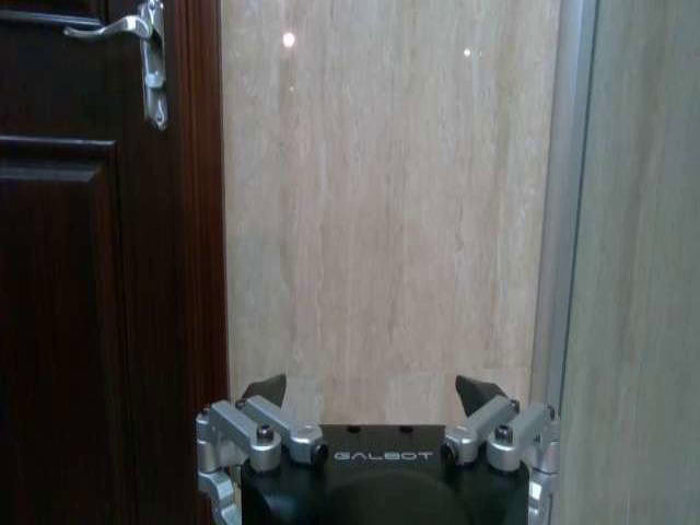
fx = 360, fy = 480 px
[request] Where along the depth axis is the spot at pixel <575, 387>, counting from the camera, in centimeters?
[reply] 60.9
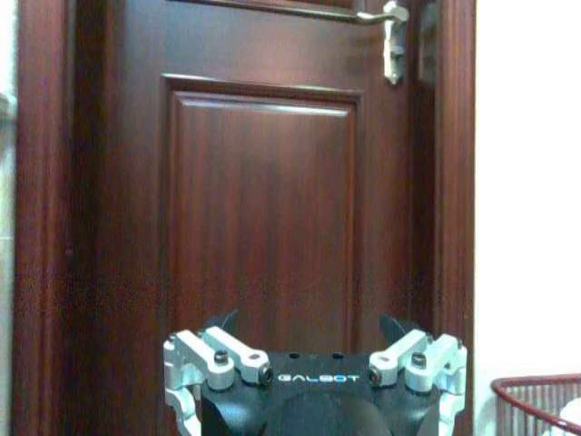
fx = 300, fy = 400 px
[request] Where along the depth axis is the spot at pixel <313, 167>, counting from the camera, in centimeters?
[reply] 66.7
